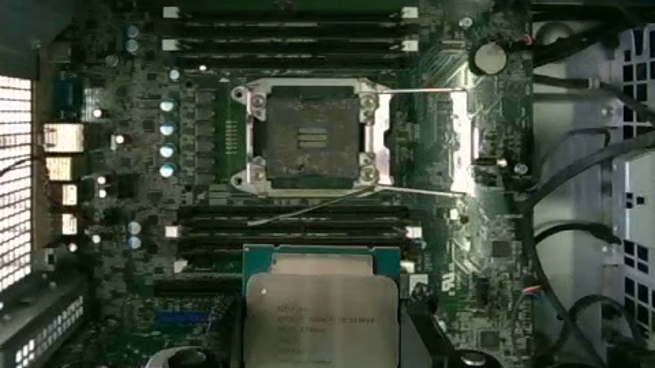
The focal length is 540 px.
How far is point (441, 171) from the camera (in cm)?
34.9
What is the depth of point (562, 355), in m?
0.34
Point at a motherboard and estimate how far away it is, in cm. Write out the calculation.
Position in the image: (280, 120)
Edges: (49, 176), (526, 178)
Apparent size = sqrt((526 - 49)^2 + (178 - 176)^2) = 477 px
Actual size: about 29.7 cm
Distance = focal length * actual size / apparent size = 540 * 29.7 / 477 = 33.6 cm
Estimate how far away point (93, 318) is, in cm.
34.6
